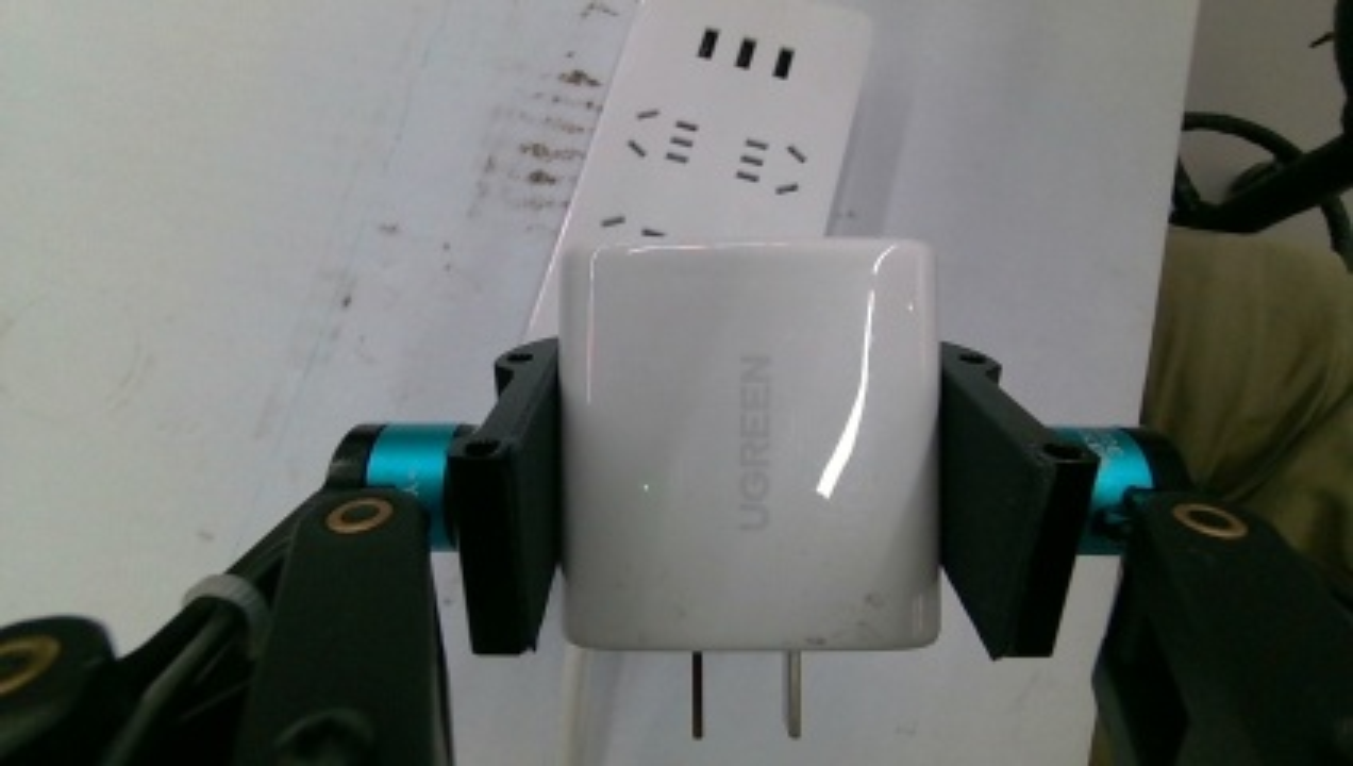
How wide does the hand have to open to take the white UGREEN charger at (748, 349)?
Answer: 4.2cm.
